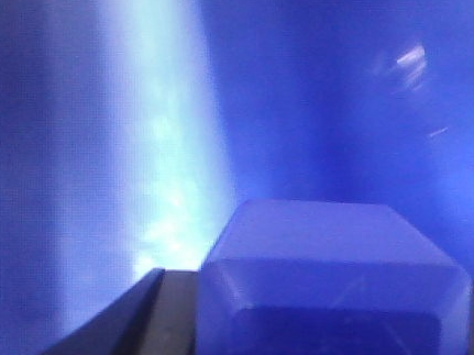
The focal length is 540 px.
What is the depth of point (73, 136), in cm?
29.4
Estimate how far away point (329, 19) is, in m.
0.32
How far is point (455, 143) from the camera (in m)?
0.30
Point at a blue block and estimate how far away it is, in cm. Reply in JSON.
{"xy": [332, 311], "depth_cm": 7.8}
